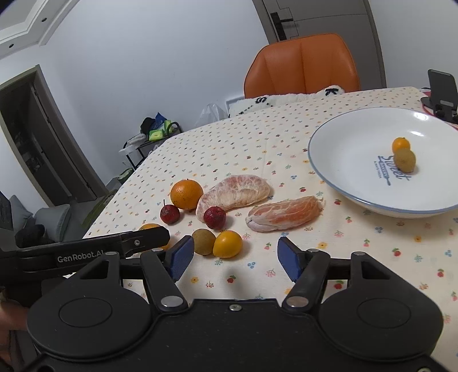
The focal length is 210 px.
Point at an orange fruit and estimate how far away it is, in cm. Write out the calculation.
Pixel: (186, 193)
Edges: (178, 208), (192, 180)
Apparent span = sqrt((192 - 178)**2 + (208 - 180)**2) = 31 px
True span ~ 3.9 cm
Distance = focal length * true span / apparent span = 210 * 3.9 / 31 = 26.4 cm
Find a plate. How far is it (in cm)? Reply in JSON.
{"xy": [350, 152], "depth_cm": 23.5}
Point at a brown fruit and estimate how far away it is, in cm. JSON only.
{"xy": [404, 159], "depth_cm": 16.9}
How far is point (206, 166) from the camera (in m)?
0.36
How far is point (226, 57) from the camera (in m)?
1.46
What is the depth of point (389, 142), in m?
0.22
